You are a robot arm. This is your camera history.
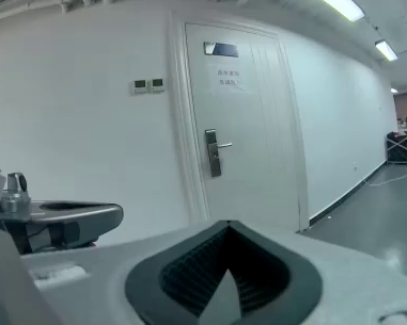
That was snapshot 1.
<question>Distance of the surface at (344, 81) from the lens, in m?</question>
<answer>~1.50 m</answer>
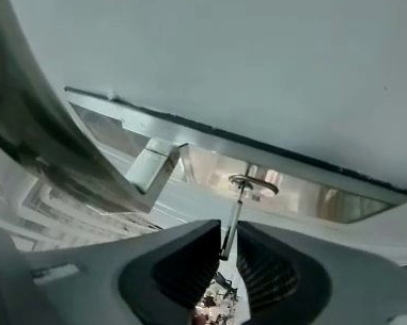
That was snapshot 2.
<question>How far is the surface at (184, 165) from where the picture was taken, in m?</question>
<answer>~0.13 m</answer>
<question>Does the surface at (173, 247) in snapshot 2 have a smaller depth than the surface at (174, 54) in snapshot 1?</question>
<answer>yes</answer>
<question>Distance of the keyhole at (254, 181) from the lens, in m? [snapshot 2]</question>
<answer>~0.11 m</answer>
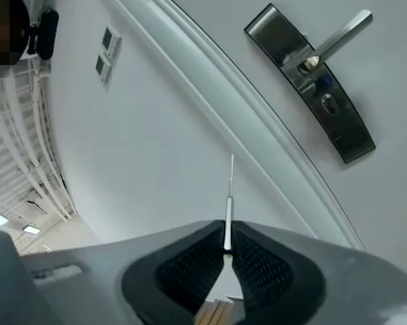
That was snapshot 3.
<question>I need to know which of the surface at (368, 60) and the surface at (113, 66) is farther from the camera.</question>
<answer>the surface at (113, 66)</answer>
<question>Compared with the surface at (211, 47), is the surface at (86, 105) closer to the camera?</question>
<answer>no</answer>
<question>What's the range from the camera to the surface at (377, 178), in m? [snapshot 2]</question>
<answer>~0.07 m</answer>
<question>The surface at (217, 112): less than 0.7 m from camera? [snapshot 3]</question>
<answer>yes</answer>
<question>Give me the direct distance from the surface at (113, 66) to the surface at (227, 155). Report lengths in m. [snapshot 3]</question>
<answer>~0.46 m</answer>
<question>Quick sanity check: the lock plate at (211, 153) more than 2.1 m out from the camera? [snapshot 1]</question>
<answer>no</answer>
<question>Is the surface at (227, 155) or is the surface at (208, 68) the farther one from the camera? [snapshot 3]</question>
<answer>the surface at (227, 155)</answer>
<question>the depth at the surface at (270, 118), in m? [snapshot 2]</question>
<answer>~0.07 m</answer>
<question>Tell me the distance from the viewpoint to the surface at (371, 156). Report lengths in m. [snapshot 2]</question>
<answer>~0.06 m</answer>
